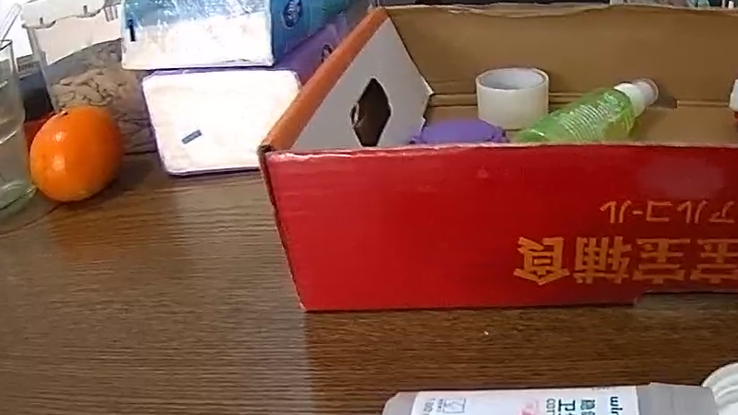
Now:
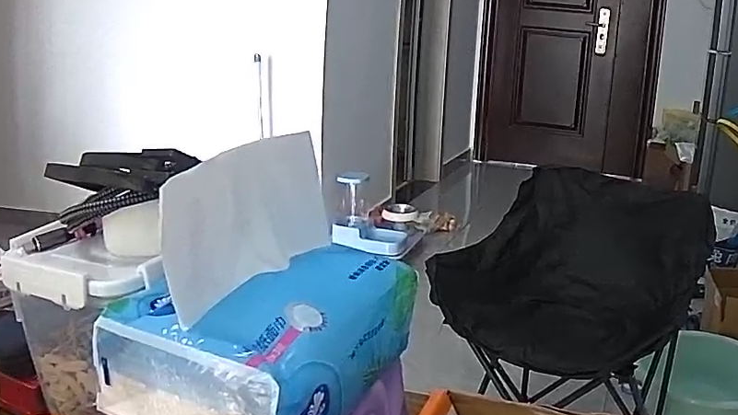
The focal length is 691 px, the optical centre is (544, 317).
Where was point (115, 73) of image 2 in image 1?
out of view
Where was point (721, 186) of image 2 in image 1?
out of view
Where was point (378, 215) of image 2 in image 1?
hidden
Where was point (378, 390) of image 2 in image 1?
[331, 29]
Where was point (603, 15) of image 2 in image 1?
out of view
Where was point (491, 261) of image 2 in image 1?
hidden
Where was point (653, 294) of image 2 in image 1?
hidden
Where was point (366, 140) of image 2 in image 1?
out of view
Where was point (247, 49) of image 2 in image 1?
out of view
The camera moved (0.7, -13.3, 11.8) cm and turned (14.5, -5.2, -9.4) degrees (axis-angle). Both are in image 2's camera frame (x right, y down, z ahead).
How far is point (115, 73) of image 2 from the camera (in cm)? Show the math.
Match in image 1: out of view, so can't triangulate
Depth ≈ 243.8 cm
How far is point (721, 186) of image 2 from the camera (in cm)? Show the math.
Match in image 1: out of view, so can't triangulate
Depth ≈ 280.3 cm
